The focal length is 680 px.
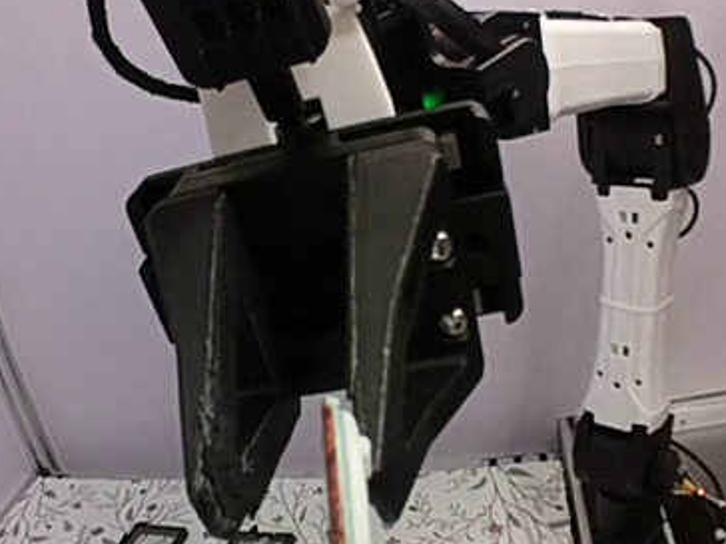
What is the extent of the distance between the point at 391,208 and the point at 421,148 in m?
0.019

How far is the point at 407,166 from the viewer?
0.479 ft

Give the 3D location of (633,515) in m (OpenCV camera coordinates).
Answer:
(0.238, 0.215, 0.543)

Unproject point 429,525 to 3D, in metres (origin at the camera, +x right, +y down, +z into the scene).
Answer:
(0.069, 0.261, 0.666)

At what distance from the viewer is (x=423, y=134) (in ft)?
0.534

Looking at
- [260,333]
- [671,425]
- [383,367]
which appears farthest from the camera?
[671,425]

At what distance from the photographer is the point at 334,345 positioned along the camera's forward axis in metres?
0.181

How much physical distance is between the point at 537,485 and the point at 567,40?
50.8cm

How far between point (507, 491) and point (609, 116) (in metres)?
0.419

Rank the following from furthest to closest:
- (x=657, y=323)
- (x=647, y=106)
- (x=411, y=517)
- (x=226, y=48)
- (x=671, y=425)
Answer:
(x=411, y=517)
(x=671, y=425)
(x=657, y=323)
(x=647, y=106)
(x=226, y=48)

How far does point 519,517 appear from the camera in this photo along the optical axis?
651 millimetres

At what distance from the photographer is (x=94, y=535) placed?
72.6cm

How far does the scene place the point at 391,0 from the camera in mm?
245

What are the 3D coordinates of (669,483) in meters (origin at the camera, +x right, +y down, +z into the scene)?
(0.256, 0.178, 0.513)

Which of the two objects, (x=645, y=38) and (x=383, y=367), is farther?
(x=645, y=38)

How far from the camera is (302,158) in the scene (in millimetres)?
162

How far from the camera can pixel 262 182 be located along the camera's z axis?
160 mm

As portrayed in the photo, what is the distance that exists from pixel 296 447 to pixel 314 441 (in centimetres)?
2.7

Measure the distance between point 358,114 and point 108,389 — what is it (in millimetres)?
764

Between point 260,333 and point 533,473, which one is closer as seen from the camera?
point 260,333

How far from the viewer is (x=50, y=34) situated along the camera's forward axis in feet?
2.317

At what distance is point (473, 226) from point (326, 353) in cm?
5.2

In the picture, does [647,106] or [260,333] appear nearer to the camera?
[260,333]
